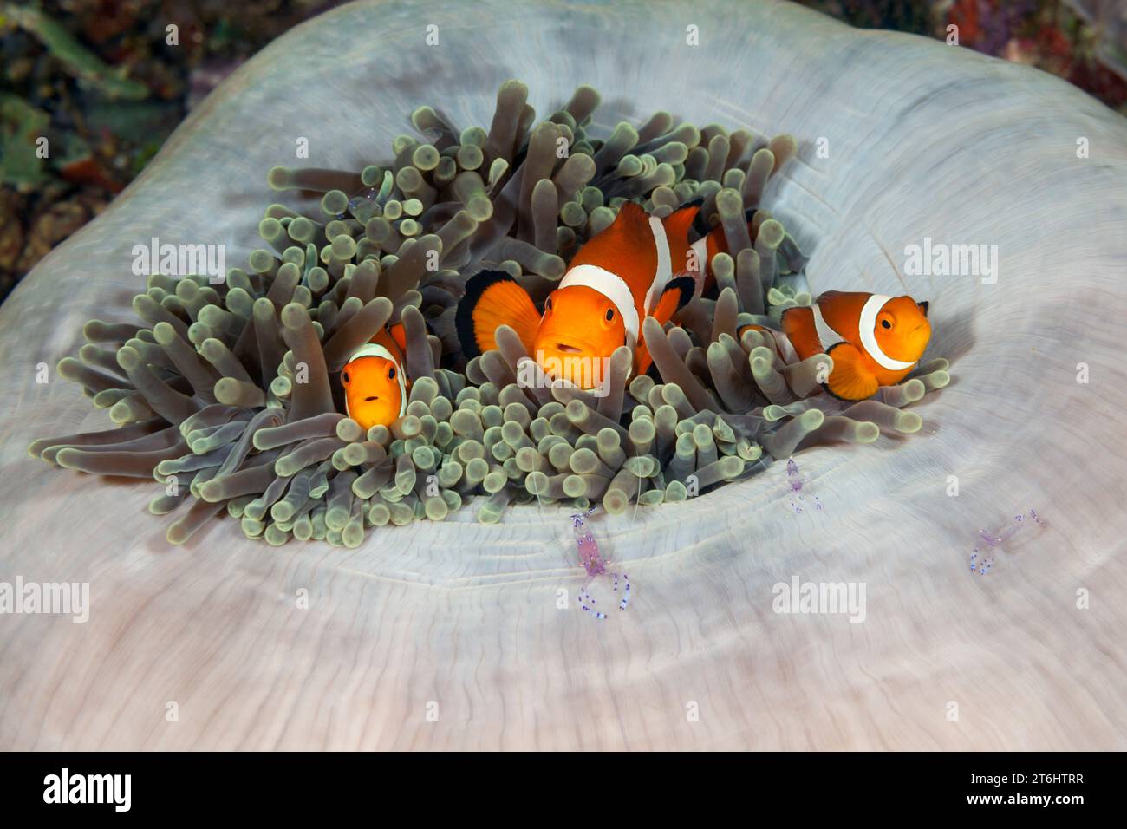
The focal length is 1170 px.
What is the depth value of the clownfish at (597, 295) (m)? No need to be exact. 0.25 m
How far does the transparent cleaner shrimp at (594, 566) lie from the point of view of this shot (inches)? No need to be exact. 9 in
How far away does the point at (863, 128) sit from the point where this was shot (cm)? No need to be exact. 30 cm
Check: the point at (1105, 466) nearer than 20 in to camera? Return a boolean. true
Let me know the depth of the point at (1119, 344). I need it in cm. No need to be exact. 23 cm
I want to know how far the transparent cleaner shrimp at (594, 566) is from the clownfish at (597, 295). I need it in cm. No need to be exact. 6 cm
